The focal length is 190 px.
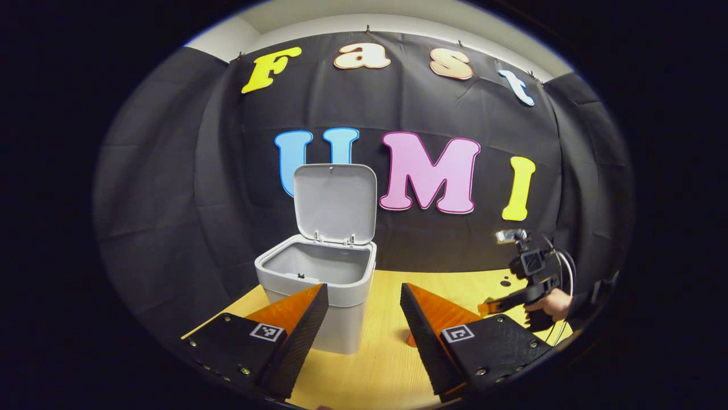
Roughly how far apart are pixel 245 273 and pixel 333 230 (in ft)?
2.664

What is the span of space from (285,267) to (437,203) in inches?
21.30

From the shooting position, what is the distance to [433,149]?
569mm

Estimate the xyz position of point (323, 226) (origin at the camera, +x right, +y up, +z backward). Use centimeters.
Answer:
(-10.0, -4.5, -42.6)

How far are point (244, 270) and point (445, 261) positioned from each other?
3.424 feet

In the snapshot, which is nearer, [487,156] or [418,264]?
[487,156]

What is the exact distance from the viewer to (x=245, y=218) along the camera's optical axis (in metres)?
0.763

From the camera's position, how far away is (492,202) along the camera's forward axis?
23.02 inches

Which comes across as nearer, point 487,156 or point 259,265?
point 259,265

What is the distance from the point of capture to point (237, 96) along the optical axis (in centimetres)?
56.4

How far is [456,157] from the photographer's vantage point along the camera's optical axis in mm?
560

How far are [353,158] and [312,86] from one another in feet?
1.296

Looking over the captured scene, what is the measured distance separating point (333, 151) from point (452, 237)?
1.928 feet

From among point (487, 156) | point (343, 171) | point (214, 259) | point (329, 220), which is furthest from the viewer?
point (214, 259)

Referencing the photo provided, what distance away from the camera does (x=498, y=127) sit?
0.493m

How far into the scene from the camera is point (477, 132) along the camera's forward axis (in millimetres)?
521

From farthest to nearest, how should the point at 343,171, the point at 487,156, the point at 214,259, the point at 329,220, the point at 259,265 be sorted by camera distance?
the point at 214,259, the point at 487,156, the point at 329,220, the point at 343,171, the point at 259,265

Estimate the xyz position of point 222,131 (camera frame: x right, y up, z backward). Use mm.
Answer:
(-682, 425, -592)

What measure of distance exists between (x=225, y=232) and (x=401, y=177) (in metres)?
0.874

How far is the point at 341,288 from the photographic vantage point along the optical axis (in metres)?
0.226

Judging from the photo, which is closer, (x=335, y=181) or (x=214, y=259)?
(x=335, y=181)

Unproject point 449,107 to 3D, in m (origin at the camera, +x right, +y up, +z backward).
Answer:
(0.307, 0.425, -0.513)

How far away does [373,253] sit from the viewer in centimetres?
36.9
